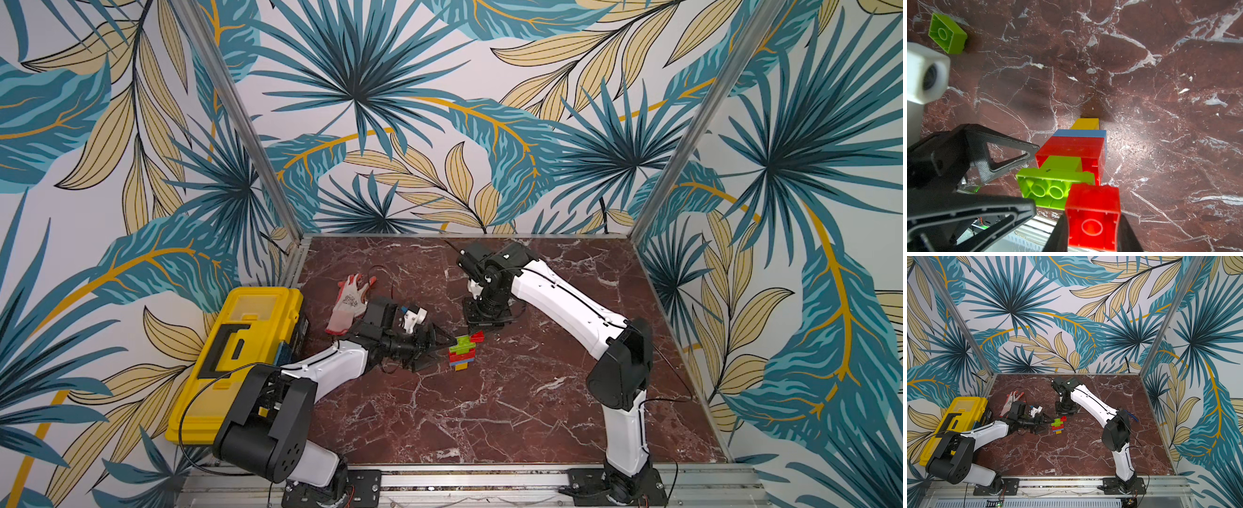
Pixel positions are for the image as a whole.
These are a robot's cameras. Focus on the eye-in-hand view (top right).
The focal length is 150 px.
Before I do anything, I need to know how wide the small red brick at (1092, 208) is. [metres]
My estimate is 0.032 metres.
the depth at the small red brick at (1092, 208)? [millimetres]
87 millimetres.
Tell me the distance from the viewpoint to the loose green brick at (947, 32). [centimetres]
It's about 20.4 centimetres away.
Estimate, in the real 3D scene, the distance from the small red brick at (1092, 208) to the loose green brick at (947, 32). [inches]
Close to 11.0 inches.
